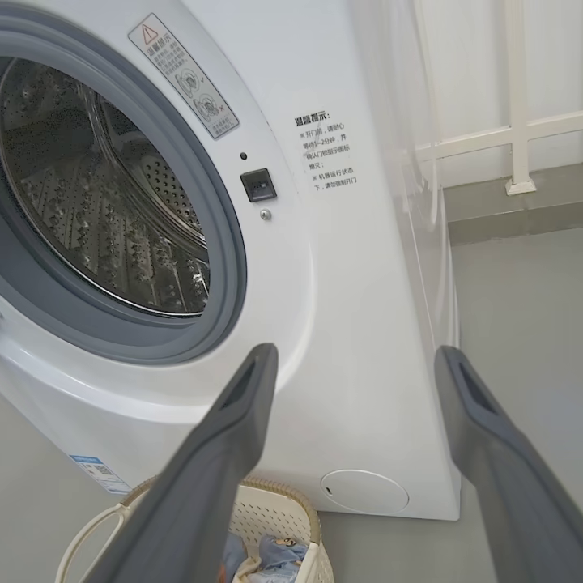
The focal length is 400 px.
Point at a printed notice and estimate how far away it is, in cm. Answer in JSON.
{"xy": [324, 140], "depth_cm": 23.3}
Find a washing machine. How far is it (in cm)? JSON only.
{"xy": [129, 164], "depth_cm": 66.6}
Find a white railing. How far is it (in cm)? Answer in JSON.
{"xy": [572, 124], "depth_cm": 86.9}
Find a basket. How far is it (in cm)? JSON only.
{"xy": [274, 511], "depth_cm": 47.0}
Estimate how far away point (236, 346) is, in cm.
39.4
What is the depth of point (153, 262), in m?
0.67
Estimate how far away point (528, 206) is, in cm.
94.7
